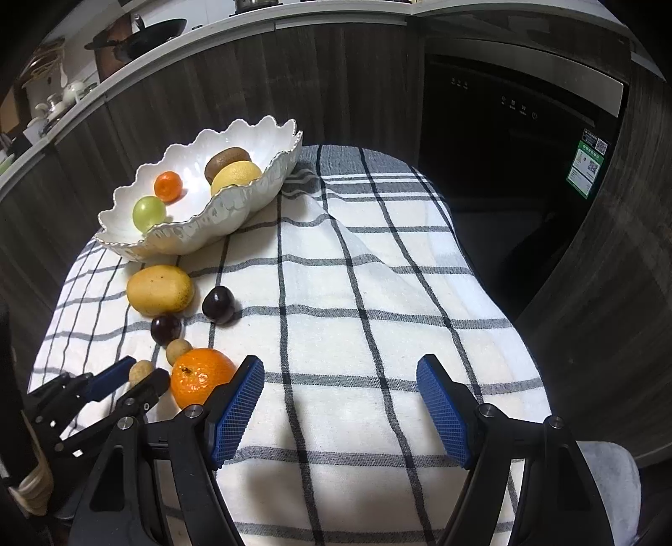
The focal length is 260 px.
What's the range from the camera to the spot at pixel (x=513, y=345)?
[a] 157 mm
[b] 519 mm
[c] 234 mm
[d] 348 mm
[a]
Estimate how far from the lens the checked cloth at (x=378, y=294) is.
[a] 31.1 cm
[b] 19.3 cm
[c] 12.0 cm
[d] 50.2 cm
[b]
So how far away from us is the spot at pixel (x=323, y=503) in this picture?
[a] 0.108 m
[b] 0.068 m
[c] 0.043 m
[a]
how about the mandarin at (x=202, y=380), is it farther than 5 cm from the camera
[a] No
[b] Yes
[b]
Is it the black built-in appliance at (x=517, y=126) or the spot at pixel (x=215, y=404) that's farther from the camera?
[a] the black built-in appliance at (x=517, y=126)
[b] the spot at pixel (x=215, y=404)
[a]
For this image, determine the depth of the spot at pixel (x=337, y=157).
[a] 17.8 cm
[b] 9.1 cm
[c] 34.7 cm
[c]
